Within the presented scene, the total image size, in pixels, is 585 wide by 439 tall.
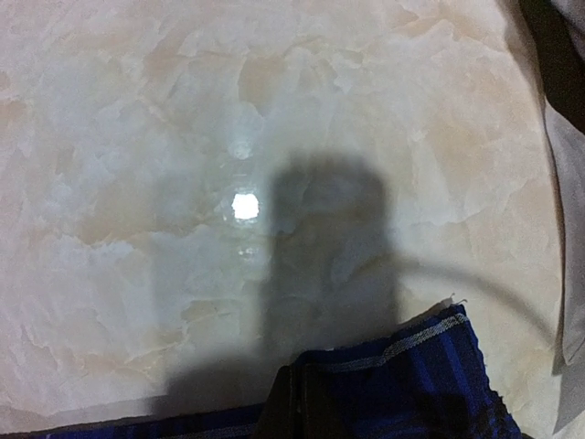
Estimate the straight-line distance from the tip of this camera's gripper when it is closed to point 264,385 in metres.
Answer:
0.012

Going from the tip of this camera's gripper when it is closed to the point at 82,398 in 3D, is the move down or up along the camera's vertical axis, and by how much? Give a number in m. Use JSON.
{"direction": "down", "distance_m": 0.022}

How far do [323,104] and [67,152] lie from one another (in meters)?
0.094

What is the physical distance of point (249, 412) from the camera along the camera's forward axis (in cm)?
9.4

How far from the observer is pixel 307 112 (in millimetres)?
95

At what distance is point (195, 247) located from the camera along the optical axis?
0.095 m

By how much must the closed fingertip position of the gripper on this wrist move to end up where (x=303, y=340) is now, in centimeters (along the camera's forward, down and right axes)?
(0.3, -1.3, 0.2)

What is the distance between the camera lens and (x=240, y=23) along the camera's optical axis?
9.4 centimetres

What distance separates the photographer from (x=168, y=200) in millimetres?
94

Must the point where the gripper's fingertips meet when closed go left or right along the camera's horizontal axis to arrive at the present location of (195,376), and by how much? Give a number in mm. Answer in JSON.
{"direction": "left", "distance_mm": 35}

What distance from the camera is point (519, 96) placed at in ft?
0.320

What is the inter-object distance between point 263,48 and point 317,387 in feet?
0.349

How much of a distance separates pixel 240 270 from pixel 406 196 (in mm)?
58

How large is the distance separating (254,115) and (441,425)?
133 millimetres

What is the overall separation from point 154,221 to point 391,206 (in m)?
0.077

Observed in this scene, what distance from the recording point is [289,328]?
96 millimetres

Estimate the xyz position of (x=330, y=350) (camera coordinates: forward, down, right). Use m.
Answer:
(0.096, 0.043, 0.012)

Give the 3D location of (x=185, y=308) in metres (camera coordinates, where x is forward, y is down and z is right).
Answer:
(0.095, 0.029, -0.035)

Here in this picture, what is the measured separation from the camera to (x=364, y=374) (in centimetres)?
9.6

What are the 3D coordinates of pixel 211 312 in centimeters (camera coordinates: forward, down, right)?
(9.5, 3.0, -2.6)

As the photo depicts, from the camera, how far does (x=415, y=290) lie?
0.097m

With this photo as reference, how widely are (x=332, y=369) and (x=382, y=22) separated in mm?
124
